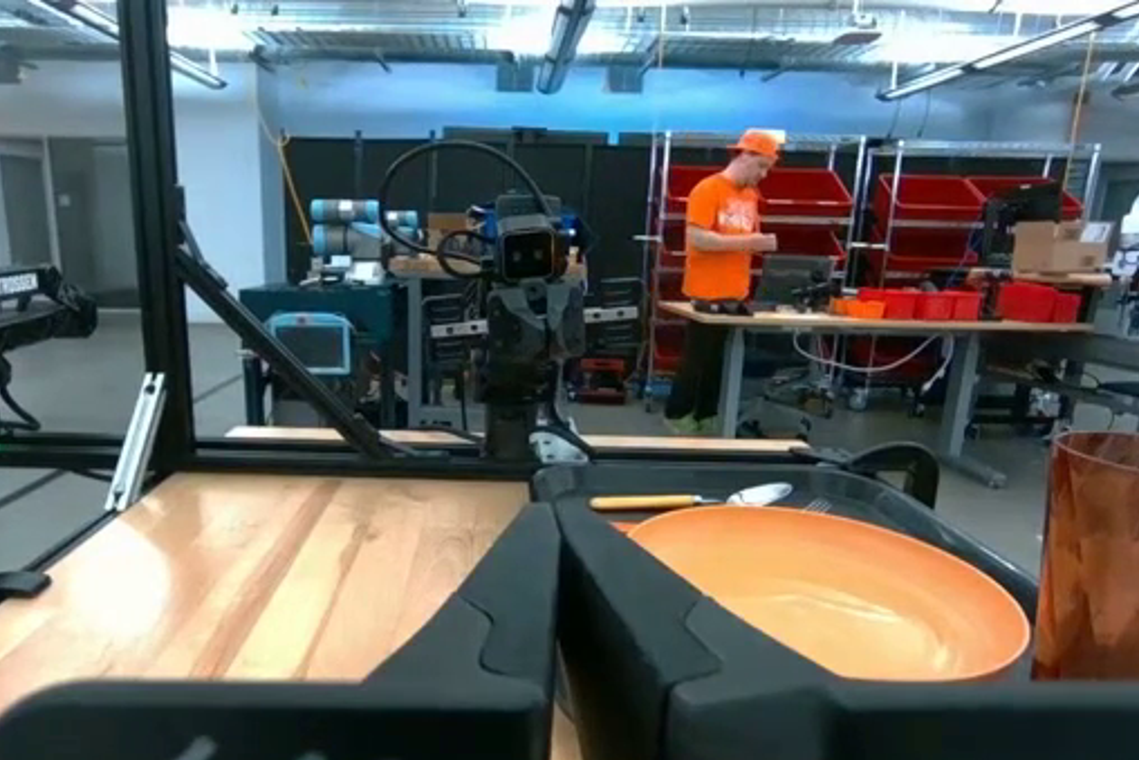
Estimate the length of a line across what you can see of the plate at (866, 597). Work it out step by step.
True span ≈ 24.5 cm
Edges: (642, 523), (1016, 657)
Apparent span = √((1016 - 642)² + (657 - 523)²) = 397 px
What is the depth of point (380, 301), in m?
2.730
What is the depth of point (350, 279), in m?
2.888
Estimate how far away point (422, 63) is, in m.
5.154
